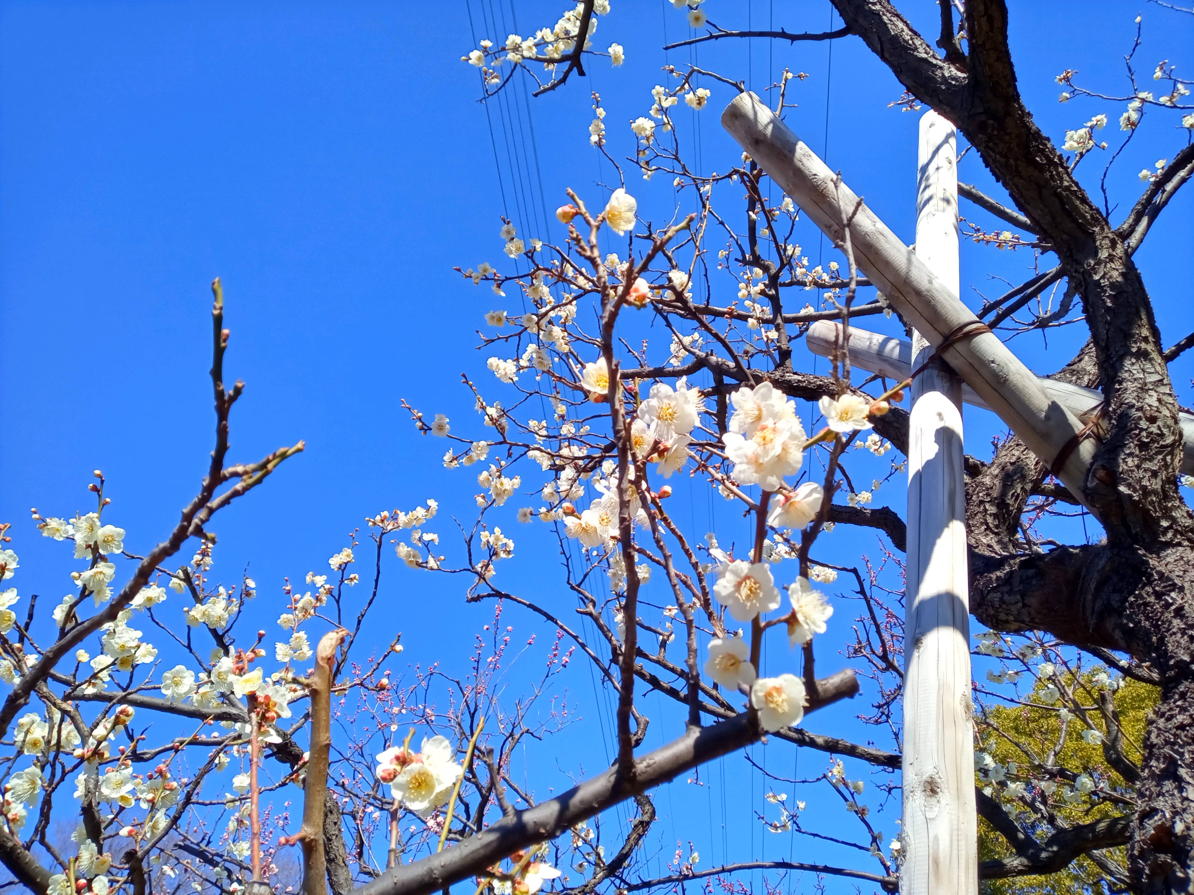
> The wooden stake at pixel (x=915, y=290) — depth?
about 1.46 m
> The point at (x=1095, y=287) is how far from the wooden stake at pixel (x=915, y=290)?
about 0.39 m
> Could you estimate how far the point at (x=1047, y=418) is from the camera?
about 1.45 m
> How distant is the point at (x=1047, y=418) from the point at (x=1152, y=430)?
about 0.17 m
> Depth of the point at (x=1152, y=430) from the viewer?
about 1.40 m
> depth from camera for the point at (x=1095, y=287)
about 1.53 m
